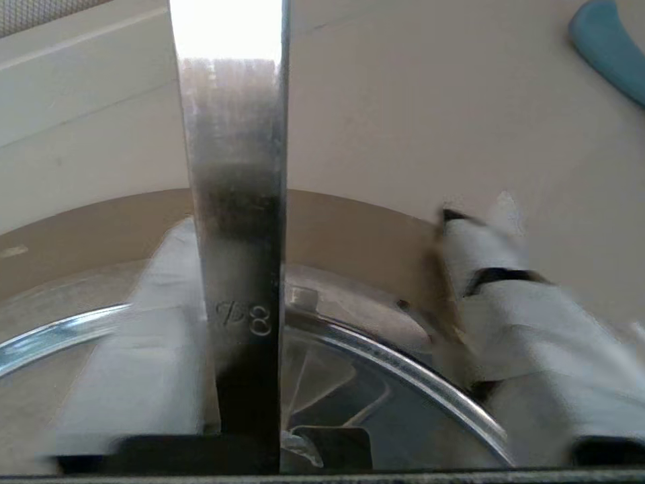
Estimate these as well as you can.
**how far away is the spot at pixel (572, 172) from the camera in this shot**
14.9 cm

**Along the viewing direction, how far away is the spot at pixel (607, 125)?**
15.9 cm

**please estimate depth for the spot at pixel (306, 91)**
15.9 cm

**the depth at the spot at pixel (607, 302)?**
13.1 cm

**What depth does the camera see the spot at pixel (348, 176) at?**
14.4 cm

